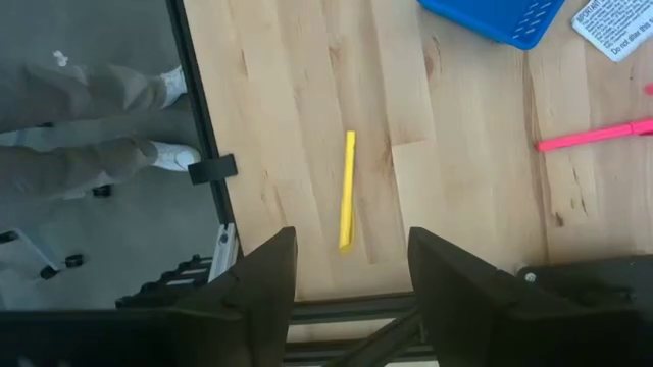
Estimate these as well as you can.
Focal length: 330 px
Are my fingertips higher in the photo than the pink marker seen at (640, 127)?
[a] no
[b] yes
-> a
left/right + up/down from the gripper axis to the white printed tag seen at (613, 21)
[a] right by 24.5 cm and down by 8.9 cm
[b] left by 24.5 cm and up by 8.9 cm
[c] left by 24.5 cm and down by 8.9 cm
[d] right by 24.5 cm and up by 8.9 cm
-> d
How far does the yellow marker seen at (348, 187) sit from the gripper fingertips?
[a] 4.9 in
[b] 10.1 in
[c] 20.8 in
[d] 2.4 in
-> b
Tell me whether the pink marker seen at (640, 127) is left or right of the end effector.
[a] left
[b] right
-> b
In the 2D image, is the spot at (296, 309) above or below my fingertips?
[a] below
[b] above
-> a
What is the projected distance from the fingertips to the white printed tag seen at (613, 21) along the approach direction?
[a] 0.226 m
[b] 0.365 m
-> a
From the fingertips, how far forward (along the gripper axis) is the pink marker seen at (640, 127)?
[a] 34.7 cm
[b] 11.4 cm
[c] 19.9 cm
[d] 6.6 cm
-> c
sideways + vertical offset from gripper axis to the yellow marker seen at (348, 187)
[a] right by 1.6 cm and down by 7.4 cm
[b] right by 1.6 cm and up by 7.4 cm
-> a
